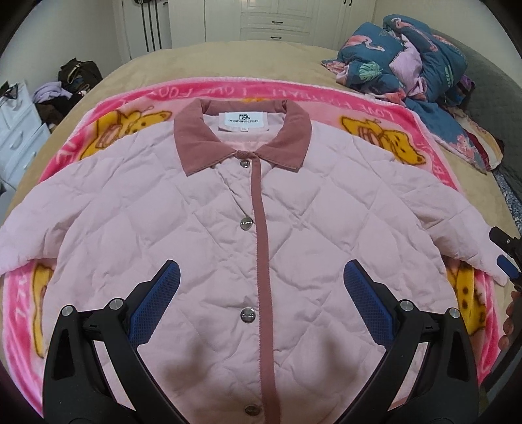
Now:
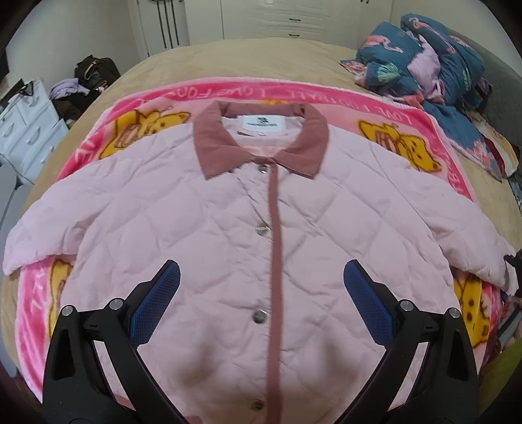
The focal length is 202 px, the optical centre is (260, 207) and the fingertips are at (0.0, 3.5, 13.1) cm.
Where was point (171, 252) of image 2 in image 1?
[153, 251]
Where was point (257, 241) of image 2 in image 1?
[242, 236]
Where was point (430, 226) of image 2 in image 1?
[419, 216]
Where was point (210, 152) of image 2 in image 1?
[191, 149]
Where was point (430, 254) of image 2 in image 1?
[421, 243]
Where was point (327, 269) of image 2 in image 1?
[316, 263]
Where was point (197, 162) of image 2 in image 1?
[178, 159]
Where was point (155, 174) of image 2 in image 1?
[136, 172]
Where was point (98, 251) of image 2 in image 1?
[78, 253]
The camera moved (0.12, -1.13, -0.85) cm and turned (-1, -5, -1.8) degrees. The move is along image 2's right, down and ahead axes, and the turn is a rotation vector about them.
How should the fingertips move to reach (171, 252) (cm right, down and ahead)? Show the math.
In image 1: (153, 251)
Lens distortion: too large to triangulate
Depth ≈ 21.5 cm
Right of the camera ≈ -10.4 cm
Down from the camera ≈ 5.3 cm
From the fingertips = (right, down, depth) − fingertips = (-10.4, 5.3, 21.5) − (0.0, 3.5, 13.1) = (-10.4, 1.8, 8.4) cm
Is that point where the fingertips would close? no
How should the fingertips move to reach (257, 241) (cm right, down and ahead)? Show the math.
In image 1: (242, 236)
Lens distortion: small
Without the rotation = (242, 236) rotated by (1, 5, 1.8) degrees = (259, 232)
Parallax in y = 232 − 241 = -9 px, too small to triangulate
Depth ≈ 22.7 cm
Right of the camera = (x − centre x) × depth / focal length = (257 − 260) × 22.7 / 202 = -0.3 cm
Down from the camera = (y − centre y) × depth / focal length = (241 − 207) × 22.7 / 202 = 3.8 cm
From the fingertips = (right, down, depth) − fingertips = (-0.3, 3.8, 22.7) − (0.0, 3.5, 13.1) = (-0.3, 0.3, 9.6) cm
Is that point where the fingertips would close? no
